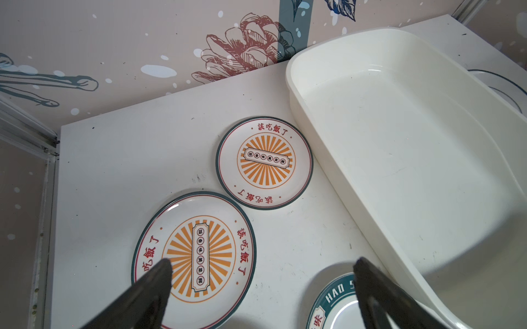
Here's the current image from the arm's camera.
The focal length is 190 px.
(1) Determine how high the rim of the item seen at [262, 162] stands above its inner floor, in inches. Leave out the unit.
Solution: 0.5
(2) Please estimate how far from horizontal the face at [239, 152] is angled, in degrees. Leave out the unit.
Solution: 7
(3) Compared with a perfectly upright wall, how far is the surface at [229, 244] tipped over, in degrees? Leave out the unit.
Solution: 87
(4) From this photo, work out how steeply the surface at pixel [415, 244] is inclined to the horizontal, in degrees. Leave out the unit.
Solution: 1
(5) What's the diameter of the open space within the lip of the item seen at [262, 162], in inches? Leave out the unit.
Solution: 6.5
